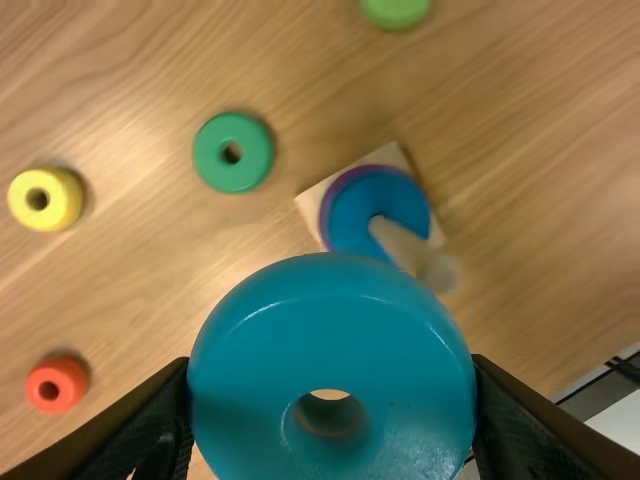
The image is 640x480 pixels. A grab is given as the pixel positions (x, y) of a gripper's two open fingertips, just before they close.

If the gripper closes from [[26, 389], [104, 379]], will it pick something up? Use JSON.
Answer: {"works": true}

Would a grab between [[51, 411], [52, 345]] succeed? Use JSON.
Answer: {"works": true}

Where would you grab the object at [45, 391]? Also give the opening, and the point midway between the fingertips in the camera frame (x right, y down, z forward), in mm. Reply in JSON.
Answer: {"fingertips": [[37, 350], [91, 408]], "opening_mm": 64, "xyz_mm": [-211, 116, 316]}

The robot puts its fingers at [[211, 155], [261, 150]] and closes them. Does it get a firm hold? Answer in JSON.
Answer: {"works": false, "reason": "too_narrow"}

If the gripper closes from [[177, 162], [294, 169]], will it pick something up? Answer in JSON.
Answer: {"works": true}

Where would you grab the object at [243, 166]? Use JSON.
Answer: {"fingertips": [[222, 205], [252, 102]]}

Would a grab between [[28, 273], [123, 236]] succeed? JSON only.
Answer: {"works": false, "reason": "misses"}

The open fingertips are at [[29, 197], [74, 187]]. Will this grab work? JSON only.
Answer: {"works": false, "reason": "too_narrow"}

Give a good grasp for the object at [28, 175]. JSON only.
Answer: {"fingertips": [[47, 154], [61, 242]]}

